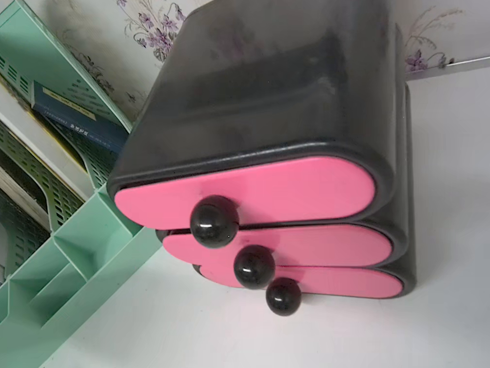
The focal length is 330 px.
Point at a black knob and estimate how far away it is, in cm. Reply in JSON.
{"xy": [214, 217], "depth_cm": 19.5}
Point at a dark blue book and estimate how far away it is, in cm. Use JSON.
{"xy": [58, 109], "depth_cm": 49.4}
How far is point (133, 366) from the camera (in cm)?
36.9
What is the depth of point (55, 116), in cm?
47.3
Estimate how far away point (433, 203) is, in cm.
29.4
